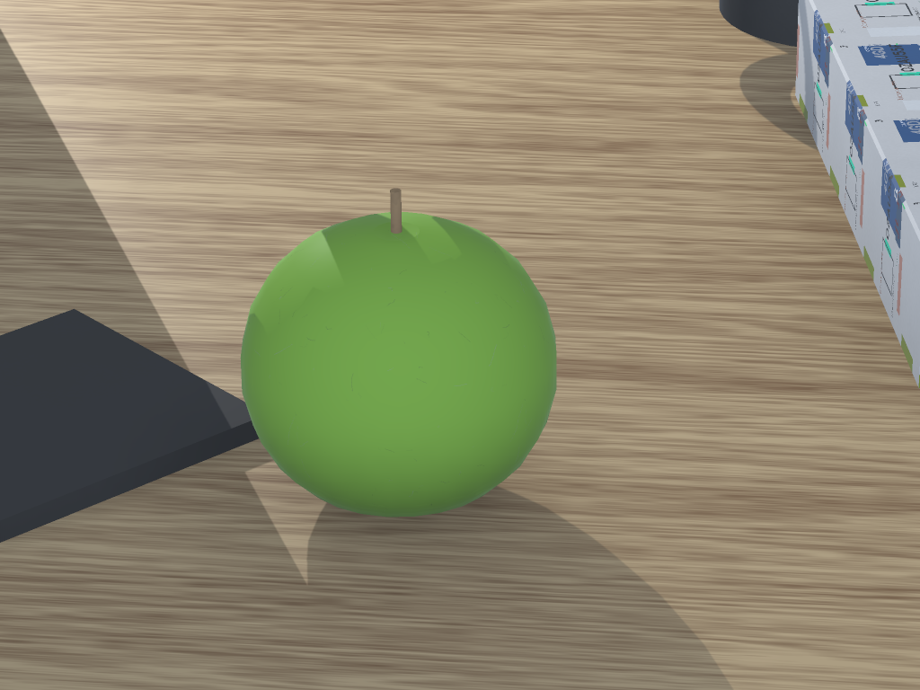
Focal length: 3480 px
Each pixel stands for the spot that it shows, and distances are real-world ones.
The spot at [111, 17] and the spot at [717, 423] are 33 cm apart.
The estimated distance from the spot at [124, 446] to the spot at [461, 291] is 10 cm.
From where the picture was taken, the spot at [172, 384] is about 86 cm away.
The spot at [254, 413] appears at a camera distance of 79 cm.
